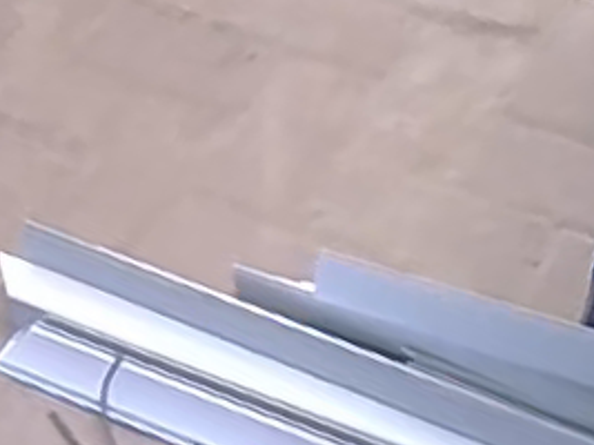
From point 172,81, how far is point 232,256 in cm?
21.6

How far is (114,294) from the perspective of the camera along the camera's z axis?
1055mm

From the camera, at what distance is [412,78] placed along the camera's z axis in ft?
3.882

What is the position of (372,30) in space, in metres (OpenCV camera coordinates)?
(0.073, -0.187, 1.264)

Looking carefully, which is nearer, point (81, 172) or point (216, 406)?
point (216, 406)

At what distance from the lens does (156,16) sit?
132.0 cm

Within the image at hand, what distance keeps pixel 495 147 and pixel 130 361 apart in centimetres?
36.0

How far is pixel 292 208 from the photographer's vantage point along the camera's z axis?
1.127 meters

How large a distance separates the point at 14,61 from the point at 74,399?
1.391 feet

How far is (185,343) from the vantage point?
1.023m

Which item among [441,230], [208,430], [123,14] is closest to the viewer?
[208,430]

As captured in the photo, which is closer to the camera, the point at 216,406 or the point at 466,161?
the point at 216,406

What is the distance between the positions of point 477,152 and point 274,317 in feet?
0.733

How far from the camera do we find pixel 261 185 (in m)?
1.142

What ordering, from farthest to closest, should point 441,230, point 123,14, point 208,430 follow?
point 123,14
point 441,230
point 208,430

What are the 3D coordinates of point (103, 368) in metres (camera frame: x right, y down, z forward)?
(-0.153, 0.115, 1.008)

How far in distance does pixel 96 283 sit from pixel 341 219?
0.713ft

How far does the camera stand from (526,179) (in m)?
1.110

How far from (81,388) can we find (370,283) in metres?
0.261

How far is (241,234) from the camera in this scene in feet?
3.673

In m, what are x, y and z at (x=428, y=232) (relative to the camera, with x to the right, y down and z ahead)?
(0.111, 0.009, 1.103)

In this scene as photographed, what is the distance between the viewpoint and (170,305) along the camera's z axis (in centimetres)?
105.8
